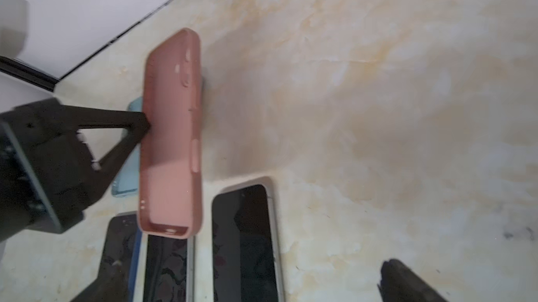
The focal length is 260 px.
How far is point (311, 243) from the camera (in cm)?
21.7
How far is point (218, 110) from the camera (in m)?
0.331
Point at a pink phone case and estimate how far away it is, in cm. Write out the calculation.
Position in the image: (170, 189)
Opposite edges: (169, 37), (169, 236)
Apparent span = 236 − 37 = 199 px
Real span ≈ 15.7 cm
Depth = focal length × real span / apparent span = 260 × 15.7 / 199 = 20.5 cm
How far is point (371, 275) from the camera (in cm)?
18.7
